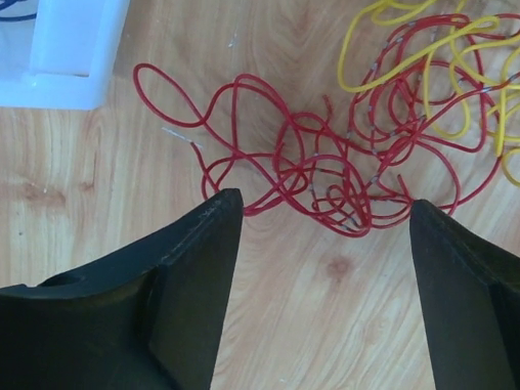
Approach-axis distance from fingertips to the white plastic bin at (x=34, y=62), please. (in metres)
About 0.044 metres

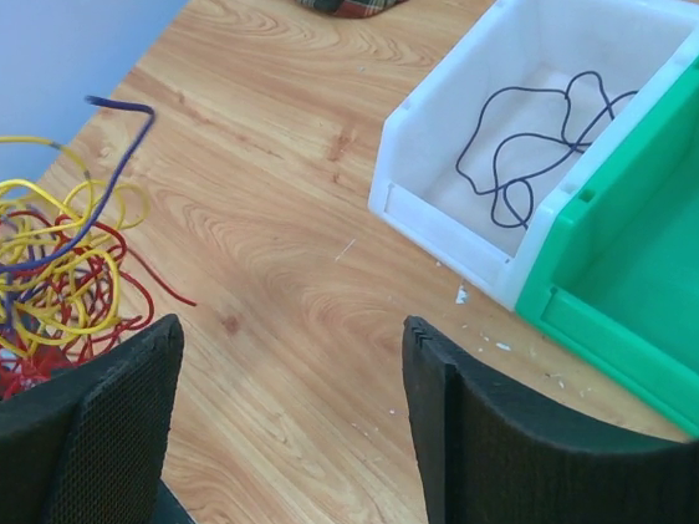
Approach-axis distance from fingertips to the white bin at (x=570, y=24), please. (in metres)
About 0.253 metres

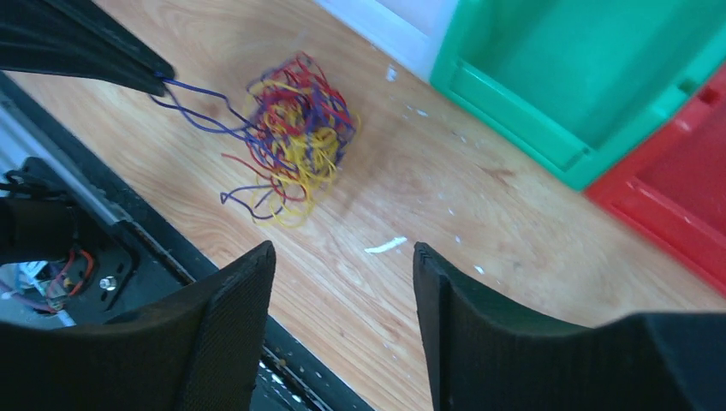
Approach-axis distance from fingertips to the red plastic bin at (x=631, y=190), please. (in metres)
About 0.054 metres

